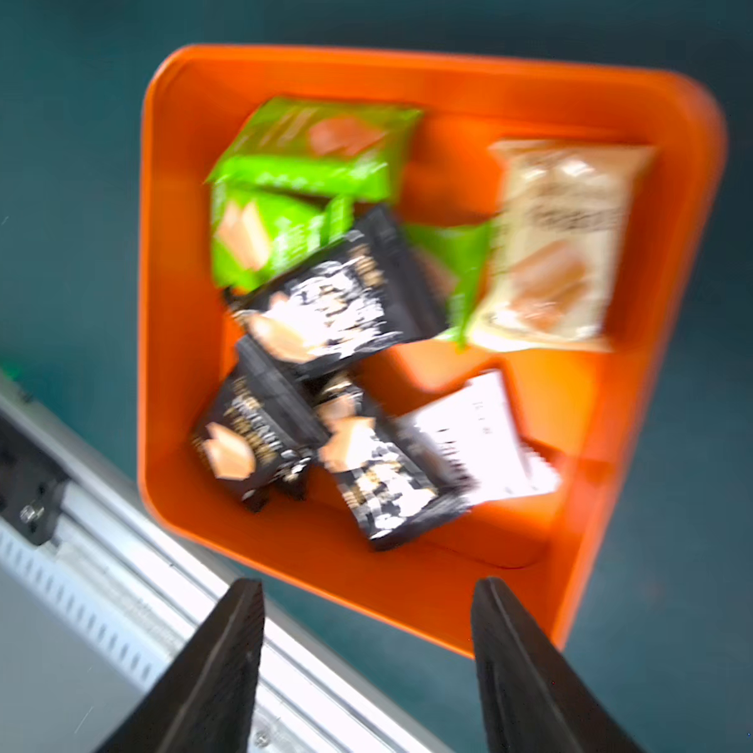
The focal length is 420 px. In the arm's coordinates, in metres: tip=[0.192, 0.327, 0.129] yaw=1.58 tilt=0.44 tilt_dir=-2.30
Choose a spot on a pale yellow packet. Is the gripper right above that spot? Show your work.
Pale yellow packet: pixel (568, 184)
Spot straight below the gripper: (423, 456)
Error right in the picture ≈ 0.049 m
Error up in the picture ≈ 0.103 m
Picture right, in the arm's axes = (cos(yaw), sin(yaw)) = (cos(1.58), sin(1.58)) = (-0.009, 1.000)
Picture up, in the arm's axes = (-sin(yaw), cos(yaw)) = (-1.000, -0.009)
Move = error right · picture right + error up · picture up = 0.049 · (-0.009, 1.000) + 0.103 · (-1.000, -0.009) = (-0.103, 0.048) m
Goal = tip + move = (0.192, 0.327) + (-0.103, 0.048) = (0.089, 0.375) m
Distance to move = √((-0.103)² + 0.048²) = 0.114 m
Lined up (within 0.02 m)? 0.114 ≥ 0.02, so no
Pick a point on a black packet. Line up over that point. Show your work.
Black packet: pixel (354, 302)
Spot straight below the gripper: (423, 456)
Error right in the picture ≈ -0.026 m
Error up in the picture ≈ 0.063 m
Picture right, in the arm's axes = (cos(yaw), sin(yaw)) = (cos(1.58), sin(1.58)) = (-0.009, 1.000)
Picture up, in the arm's axes = (-sin(yaw), cos(yaw)) = (-1.000, -0.009)
Move = error right · picture right + error up · picture up = -0.026 · (-0.009, 1.000) + 0.063 · (-1.000, -0.009) = (-0.063, -0.027) m
Goal = tip + move = (0.192, 0.327) + (-0.063, -0.027) = (0.129, 0.300) m
Distance to move = √((-0.063)² + (-0.027)²) = 0.069 m
Lined up already (within 0.02 m)? 0.069 ≥ 0.02, so no
